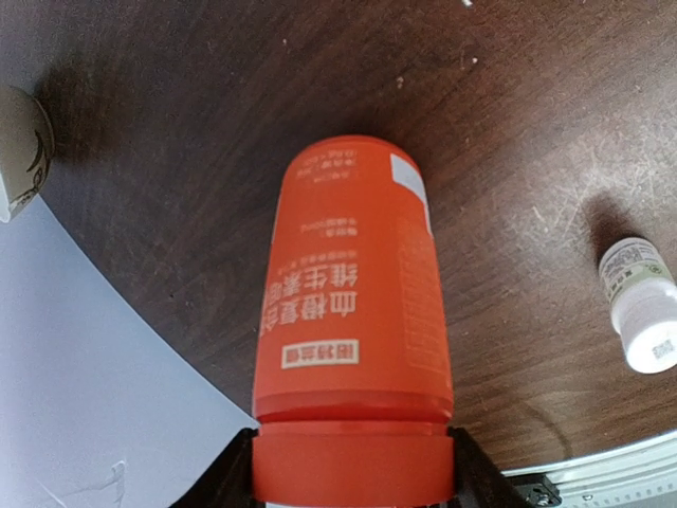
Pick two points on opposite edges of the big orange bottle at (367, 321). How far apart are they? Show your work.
Physical size ≈ 4.8 cm
Edges: (261, 321), (444, 321)
Apparent size = 444 - 261 = 183 px
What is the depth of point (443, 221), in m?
0.15
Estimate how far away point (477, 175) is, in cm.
12.9
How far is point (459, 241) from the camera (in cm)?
14.9
